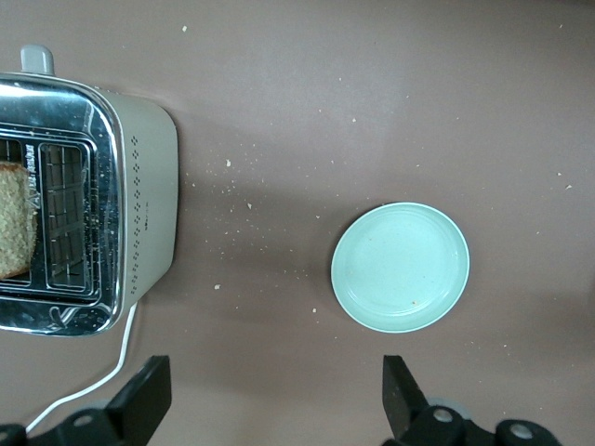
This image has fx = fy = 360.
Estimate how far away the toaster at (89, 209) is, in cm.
34.4
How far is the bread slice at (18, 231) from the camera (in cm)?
34.1
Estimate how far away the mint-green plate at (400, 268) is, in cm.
51.9
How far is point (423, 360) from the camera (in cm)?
57.5
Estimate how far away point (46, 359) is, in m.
0.57
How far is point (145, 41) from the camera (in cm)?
45.9
